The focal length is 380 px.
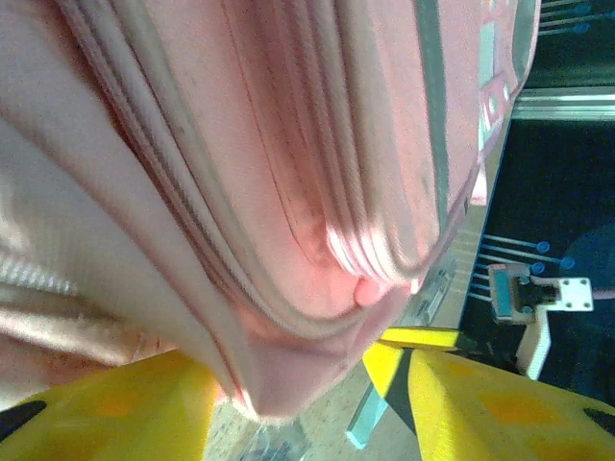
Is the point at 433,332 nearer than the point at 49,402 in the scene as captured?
No

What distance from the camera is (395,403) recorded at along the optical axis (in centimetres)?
23.3

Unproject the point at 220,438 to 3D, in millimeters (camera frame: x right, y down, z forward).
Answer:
(-49, 117, 207)

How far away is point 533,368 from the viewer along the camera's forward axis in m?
0.228

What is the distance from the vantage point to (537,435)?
5.7 cm

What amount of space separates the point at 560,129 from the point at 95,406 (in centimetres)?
79.2

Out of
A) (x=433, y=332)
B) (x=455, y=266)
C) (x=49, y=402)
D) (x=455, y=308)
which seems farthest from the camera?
(x=455, y=308)

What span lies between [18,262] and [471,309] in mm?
713

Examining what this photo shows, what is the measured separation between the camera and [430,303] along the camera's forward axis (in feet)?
1.406

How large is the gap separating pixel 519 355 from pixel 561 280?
0.055 meters

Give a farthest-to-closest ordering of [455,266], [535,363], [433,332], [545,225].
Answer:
[545,225] > [455,266] > [433,332] > [535,363]

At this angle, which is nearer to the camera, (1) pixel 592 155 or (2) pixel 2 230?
(2) pixel 2 230

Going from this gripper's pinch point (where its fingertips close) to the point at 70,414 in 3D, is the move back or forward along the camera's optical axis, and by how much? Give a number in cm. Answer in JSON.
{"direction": "back", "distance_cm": 3.2}

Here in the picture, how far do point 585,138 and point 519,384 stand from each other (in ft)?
2.404

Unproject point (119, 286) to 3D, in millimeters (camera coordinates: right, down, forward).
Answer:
(-37, 11, 74)

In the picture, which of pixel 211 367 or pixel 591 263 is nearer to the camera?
pixel 211 367

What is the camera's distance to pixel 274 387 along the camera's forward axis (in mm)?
100

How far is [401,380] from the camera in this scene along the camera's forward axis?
23.3 centimetres

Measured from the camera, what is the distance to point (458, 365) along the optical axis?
8.1 centimetres

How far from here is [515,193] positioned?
2.217 ft

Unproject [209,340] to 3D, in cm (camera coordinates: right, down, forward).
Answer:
(-2.3, 2.6, 8.7)

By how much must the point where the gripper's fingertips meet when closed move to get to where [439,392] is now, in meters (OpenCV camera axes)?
(0.025, -0.002, -0.020)

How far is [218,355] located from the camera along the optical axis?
8.9 cm

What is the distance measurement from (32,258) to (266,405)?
6.4cm

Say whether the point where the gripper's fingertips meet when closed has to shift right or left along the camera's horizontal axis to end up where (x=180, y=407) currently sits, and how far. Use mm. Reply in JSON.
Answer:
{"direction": "left", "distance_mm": 26}

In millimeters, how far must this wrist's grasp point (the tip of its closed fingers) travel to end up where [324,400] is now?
229
